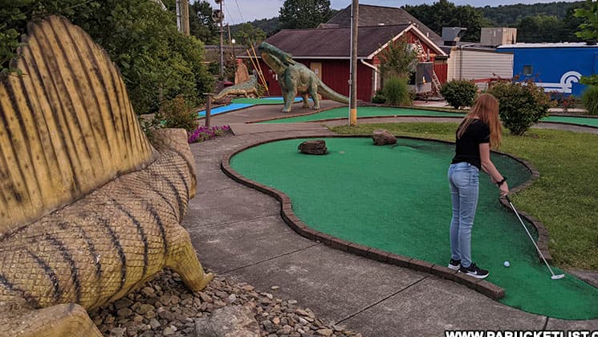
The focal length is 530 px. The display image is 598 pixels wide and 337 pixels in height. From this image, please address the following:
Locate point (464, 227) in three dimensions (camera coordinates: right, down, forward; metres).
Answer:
(1.47, 0.52, 4.73)

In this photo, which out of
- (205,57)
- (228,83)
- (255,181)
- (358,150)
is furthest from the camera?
(205,57)

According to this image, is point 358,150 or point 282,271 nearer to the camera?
point 282,271

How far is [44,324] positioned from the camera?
272cm

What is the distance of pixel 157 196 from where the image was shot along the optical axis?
3.83m

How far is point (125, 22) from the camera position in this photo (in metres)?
4.18

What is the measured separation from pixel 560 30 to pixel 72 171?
70.0 meters

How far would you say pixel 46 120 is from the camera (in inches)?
124

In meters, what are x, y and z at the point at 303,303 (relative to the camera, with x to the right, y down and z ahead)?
(0.04, 1.07, 4.23)

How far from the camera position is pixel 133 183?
380 cm

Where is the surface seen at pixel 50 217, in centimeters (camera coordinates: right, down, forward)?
(-147, 29, 317)

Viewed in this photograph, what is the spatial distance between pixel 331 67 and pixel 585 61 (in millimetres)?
11013

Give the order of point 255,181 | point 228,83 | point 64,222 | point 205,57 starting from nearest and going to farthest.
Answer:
point 64,222, point 255,181, point 228,83, point 205,57

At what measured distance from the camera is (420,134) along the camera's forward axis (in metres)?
13.2

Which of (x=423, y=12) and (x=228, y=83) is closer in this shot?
(x=228, y=83)

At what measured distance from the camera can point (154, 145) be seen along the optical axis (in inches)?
190

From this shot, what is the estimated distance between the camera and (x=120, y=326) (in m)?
3.73

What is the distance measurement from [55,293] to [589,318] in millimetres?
3651

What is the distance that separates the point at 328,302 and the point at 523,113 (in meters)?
10.0

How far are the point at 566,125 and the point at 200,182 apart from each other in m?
12.1

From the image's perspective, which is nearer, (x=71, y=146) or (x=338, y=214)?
(x=71, y=146)

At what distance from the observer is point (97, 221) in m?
3.27

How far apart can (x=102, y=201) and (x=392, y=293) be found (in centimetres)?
238
